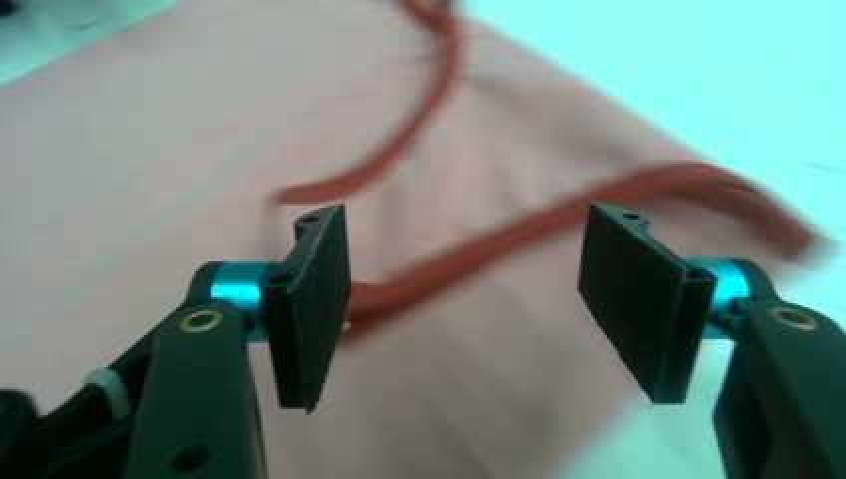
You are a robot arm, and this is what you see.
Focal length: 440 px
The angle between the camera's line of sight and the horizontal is 54°.
